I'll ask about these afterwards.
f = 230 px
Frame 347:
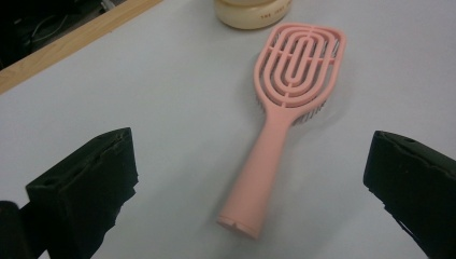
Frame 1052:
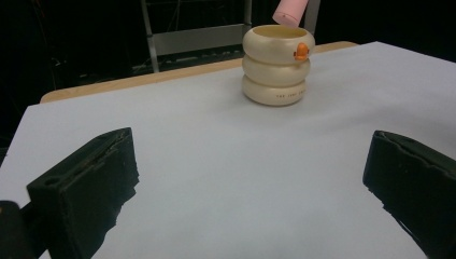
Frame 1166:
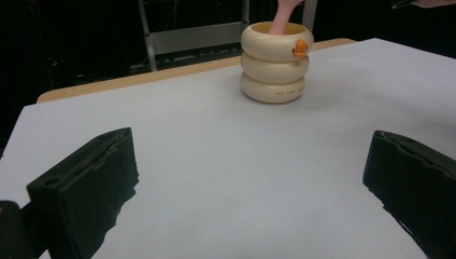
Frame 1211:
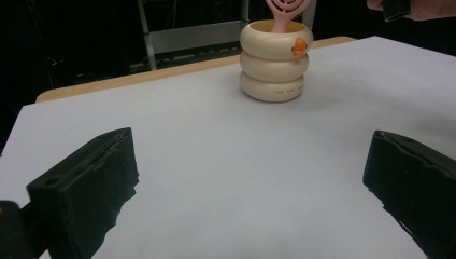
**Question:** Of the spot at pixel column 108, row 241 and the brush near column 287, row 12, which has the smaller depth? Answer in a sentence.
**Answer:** Of the spot at pixel column 108, row 241 and the brush near column 287, row 12, the one in front from the camera's view is the spot at pixel column 108, row 241.

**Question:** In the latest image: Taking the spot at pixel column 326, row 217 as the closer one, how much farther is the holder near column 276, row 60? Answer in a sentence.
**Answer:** Measured from the camera, the holder near column 276, row 60 sits behind the spot at pixel column 326, row 217 by 116 millimetres.

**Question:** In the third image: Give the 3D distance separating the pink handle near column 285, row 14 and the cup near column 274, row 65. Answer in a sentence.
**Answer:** As the crow flies, the pink handle near column 285, row 14 to the cup near column 274, row 65 is 79 millimetres.

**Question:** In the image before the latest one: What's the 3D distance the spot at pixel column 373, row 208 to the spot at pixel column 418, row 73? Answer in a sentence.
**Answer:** The direct distance between the spot at pixel column 373, row 208 and the spot at pixel column 418, row 73 works out to 380 millimetres.

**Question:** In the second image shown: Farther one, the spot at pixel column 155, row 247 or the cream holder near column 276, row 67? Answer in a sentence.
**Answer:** In terms of distance to the camera, between the spot at pixel column 155, row 247 and the cream holder near column 276, row 67 the larger belongs to the cream holder near column 276, row 67.

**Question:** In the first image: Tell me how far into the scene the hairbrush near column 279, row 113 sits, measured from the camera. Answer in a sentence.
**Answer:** The camera depth at the hairbrush near column 279, row 113 is 201 millimetres.

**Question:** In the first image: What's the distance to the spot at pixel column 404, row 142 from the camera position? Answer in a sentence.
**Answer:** The spot at pixel column 404, row 142 lies at roughly 74 millimetres from the camera.

